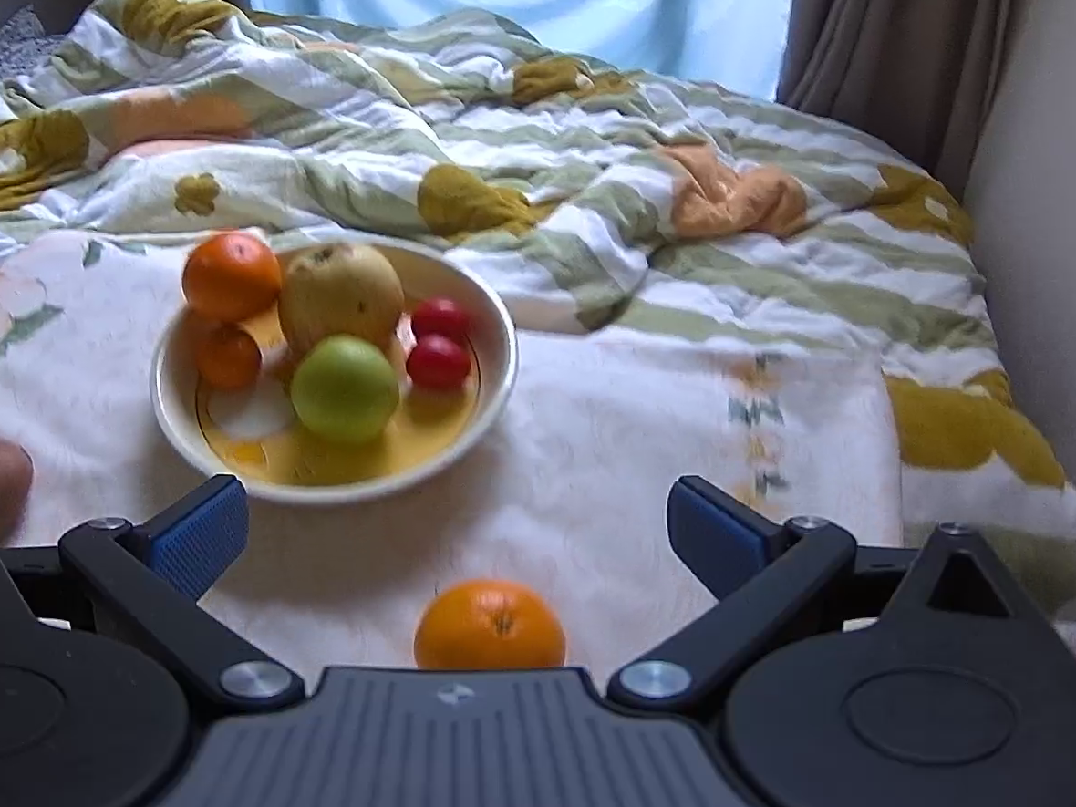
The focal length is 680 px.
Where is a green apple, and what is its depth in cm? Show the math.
Pixel: (344, 384)
Edges: (319, 435), (372, 344)
Size in pixels = √((372 − 319)² + (435 − 344)²) = 105 px
True size ≈ 5.1 cm
Distance from the camera = focal length × true size / size in pixels = 680 × 5.1 / 105 = 33.0 cm
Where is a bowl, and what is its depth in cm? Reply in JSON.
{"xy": [425, 273], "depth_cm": 42.0}
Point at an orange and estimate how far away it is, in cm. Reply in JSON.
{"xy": [481, 623], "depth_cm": 23.3}
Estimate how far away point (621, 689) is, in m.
0.06
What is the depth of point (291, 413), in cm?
36.0
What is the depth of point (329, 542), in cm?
30.7
